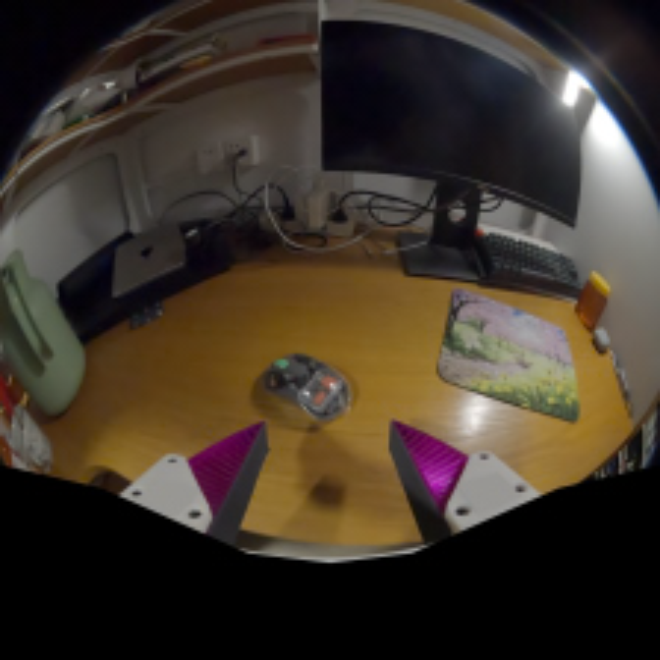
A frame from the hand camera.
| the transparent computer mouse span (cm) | 9 |
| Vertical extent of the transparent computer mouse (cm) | 3 |
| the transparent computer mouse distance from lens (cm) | 26 |
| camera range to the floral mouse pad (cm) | 31 |
